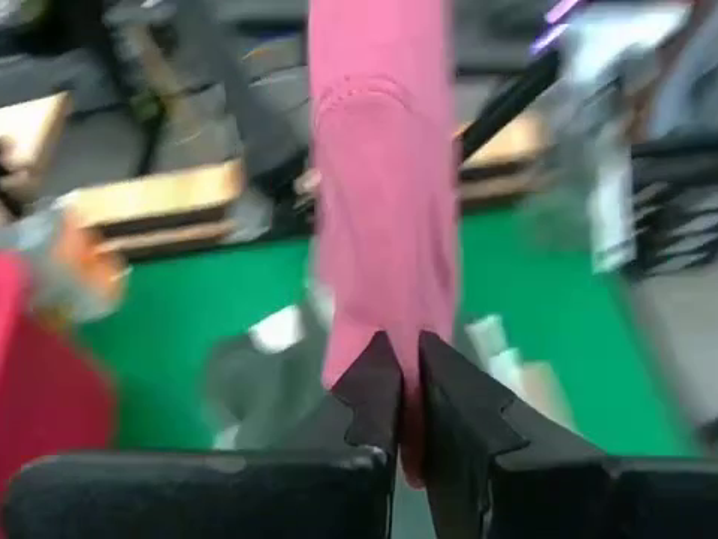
**From where this photo was taken, how far away is point (72,250)? (in cm) Leave out the unit.**
54.6

**Point (468,488) is it farther from camera than point (226,463)?**
yes

**Between point (377,419) and point (468,488), how far is it? (in cm) Leave out the unit.**
1.6

**Tell me: point (130,56) or point (377,419), which is nearer the camera?**
point (377,419)

**Quick check: how far is point (522,517) from point (226,463)? (in cm) Leave out the unit.**
3.2

**Say the depth of point (522,517). (in cm) Leave out the unit.**
4.9

